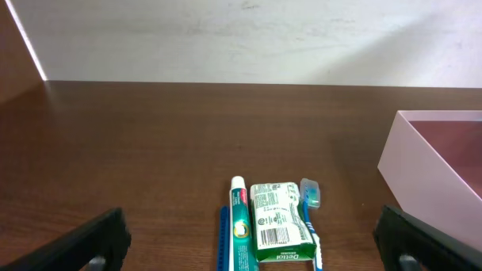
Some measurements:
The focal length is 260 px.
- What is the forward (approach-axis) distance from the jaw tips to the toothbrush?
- 7.3 inches
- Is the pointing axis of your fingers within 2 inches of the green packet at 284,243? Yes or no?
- no
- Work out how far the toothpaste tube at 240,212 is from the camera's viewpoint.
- 10.9 inches
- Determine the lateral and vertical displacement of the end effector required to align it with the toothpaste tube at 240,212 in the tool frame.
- left by 0.6 inches / down by 5.1 inches
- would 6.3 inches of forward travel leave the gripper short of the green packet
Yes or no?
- no
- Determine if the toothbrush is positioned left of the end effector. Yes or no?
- no
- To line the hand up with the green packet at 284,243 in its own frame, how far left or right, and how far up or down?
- right by 1.1 inches / down by 4.9 inches
